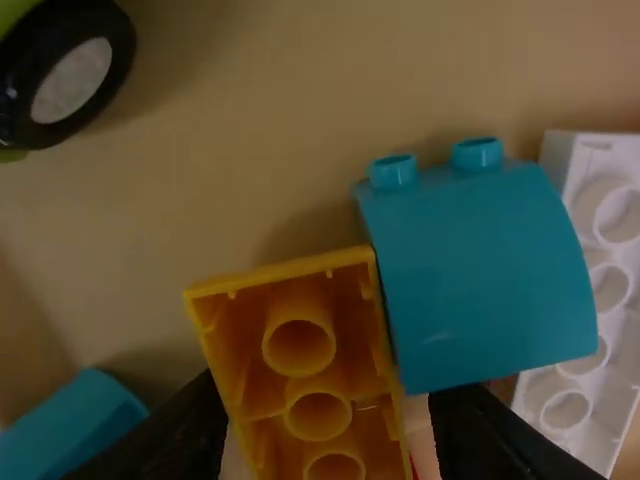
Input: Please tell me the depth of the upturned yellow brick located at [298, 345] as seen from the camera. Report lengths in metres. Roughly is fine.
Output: 0.07 metres
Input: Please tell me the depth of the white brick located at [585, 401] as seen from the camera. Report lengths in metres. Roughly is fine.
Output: 0.09 metres
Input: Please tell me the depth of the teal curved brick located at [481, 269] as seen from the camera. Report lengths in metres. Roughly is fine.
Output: 0.06 metres
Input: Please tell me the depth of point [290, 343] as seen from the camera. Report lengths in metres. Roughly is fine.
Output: 0.07 metres
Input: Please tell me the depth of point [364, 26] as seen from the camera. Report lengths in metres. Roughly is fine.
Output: 0.07 metres
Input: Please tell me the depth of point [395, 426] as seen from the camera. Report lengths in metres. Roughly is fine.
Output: 0.08 metres
